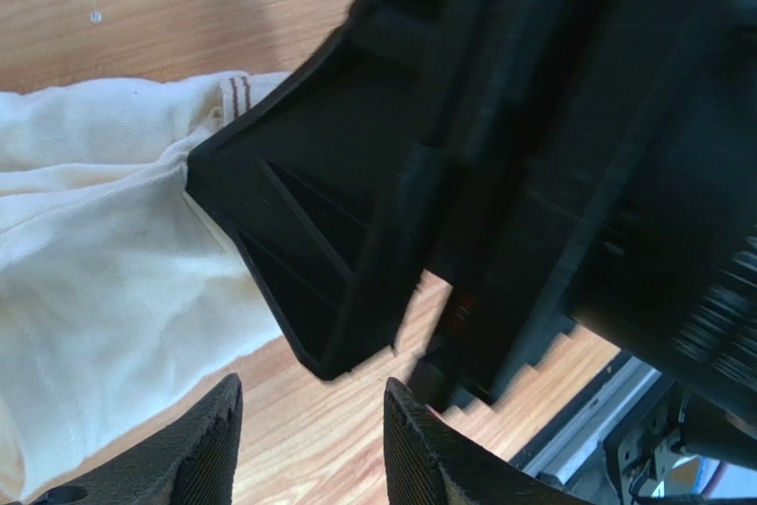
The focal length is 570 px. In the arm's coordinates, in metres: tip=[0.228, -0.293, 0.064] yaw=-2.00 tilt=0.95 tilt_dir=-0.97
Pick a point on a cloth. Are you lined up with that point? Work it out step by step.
Cloth: pixel (37, 261)
Where the gripper would land, going straight down: (225, 362)
Error right in the image ≈ -0.057 m
Error up in the image ≈ 0.034 m
Image right, in the arm's axes = (cos(yaw), sin(yaw)) = (cos(-2.00), sin(-2.00)) = (-0.416, -0.909)
Image up, in the arm's axes = (-sin(yaw), cos(yaw)) = (0.909, -0.416)
Move = error right × image right + error up × image up = -0.057 × (-0.416, -0.909) + 0.034 × (0.909, -0.416) = (0.055, 0.038) m
New position = tip + move = (0.228, -0.293) + (0.055, 0.038) = (0.283, -0.255) m
Distance to move = √(0.055² + 0.038²) = 0.067 m
Lined up (within 0.02 m)? 0.067 ≥ 0.02, so no
